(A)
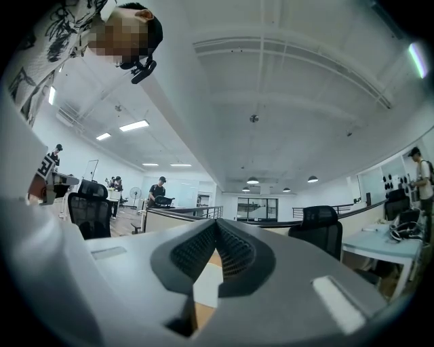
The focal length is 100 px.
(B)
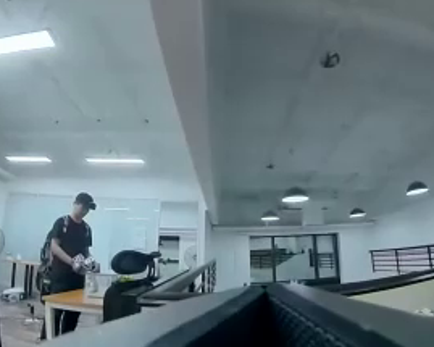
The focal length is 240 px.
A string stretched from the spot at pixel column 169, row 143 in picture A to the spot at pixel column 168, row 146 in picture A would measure 0.3m.
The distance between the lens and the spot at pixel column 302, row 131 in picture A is 2.7m.
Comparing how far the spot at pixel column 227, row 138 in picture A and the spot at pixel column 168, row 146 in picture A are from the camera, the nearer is the spot at pixel column 227, row 138 in picture A.
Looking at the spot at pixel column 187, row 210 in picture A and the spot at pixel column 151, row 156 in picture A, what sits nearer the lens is the spot at pixel column 187, row 210 in picture A.
